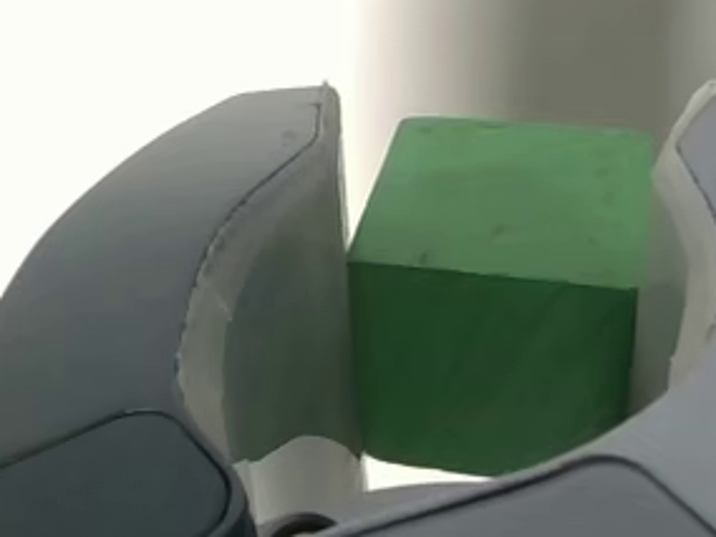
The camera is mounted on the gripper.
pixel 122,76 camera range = 24.3 cm.
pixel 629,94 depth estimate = 22.5 cm.
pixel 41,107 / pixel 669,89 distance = 15.6 cm.
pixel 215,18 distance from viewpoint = 22.9 cm.
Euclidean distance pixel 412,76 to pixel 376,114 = 1.4 cm.
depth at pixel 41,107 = 25.2 cm.
